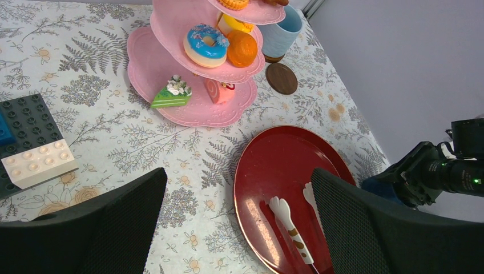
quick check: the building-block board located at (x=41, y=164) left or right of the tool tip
Left
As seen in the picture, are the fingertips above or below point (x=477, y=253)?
Above
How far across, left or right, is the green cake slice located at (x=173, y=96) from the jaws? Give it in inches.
4.6 in left
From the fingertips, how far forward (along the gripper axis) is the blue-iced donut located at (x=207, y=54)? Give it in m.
0.246 m
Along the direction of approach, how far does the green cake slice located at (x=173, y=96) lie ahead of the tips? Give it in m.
0.241 m
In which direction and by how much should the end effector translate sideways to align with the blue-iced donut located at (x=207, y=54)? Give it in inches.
2.0 in left
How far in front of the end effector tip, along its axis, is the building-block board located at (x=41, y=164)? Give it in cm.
8.4 cm
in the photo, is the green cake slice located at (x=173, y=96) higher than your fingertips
Yes
